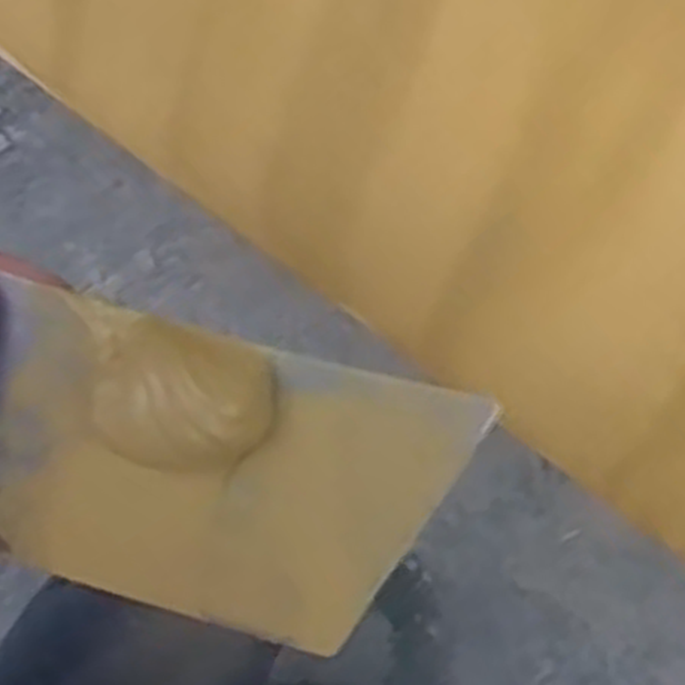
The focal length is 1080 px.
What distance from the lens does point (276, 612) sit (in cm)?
25.1

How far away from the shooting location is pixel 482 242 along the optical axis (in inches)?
11.07

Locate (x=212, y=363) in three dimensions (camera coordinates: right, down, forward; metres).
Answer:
(-0.028, 0.005, 0.231)

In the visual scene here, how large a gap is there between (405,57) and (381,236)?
0.182 feet

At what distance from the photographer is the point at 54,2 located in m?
0.336

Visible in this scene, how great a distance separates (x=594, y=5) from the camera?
0.228 m

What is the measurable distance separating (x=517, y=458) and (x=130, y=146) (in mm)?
721

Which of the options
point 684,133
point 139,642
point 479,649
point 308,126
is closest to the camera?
point 684,133

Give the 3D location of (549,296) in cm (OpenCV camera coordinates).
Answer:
(5.3, -1.2, 27.6)

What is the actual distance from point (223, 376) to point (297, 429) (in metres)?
0.020

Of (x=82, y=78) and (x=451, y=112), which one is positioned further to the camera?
(x=82, y=78)

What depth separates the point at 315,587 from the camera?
0.808 ft

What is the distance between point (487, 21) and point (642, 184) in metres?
0.051

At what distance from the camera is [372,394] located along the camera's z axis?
0.229 metres

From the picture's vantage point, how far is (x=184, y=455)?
0.235 m

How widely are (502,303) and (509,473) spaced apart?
734mm

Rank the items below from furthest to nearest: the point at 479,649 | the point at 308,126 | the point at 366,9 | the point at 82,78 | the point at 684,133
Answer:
the point at 479,649, the point at 82,78, the point at 308,126, the point at 366,9, the point at 684,133

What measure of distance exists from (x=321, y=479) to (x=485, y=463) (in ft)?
2.545

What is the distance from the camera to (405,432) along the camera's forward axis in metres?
0.229

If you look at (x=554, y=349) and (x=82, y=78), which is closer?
(x=554, y=349)

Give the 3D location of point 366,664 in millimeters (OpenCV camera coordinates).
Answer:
(21, 284, 934)

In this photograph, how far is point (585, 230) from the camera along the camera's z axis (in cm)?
25.8
